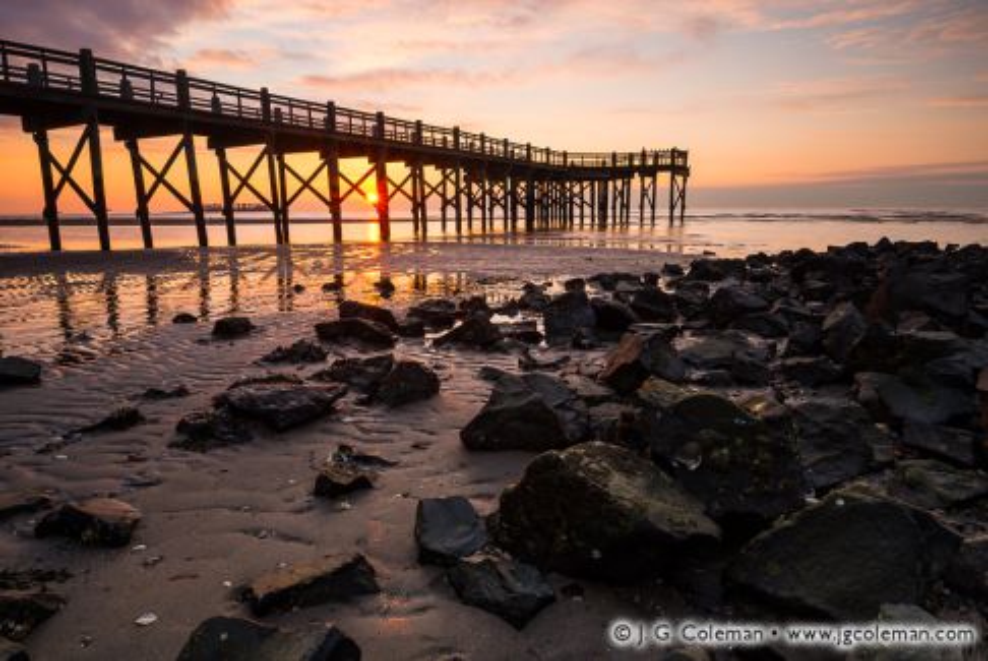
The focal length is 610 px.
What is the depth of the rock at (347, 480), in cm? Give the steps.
Edge pixels: (313, 480), (374, 480)
Real span ~ 35.8 cm
Span in the image = 374 - 313 = 61 px
Depth = focal length * real span / span in the image = 610 * 35.8 / 61 = 358.0 cm
